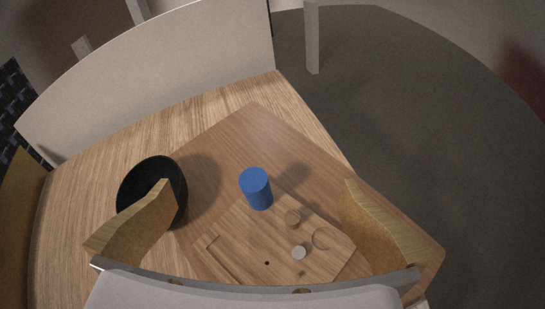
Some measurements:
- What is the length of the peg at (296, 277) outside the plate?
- approximately 1.0 centimetres
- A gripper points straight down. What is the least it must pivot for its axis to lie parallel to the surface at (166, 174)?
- approximately 28 degrees
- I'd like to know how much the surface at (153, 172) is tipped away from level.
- approximately 70 degrees
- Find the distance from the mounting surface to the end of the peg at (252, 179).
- approximately 6.1 centimetres
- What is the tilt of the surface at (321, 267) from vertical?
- approximately 90 degrees
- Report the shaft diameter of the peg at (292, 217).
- approximately 2.2 centimetres
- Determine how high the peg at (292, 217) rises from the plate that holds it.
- approximately 2.5 centimetres
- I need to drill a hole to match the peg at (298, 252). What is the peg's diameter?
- approximately 1.9 centimetres
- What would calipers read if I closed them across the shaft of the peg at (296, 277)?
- approximately 0.7 centimetres
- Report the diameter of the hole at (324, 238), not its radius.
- approximately 3.4 centimetres
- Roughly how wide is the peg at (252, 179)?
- approximately 3.8 centimetres
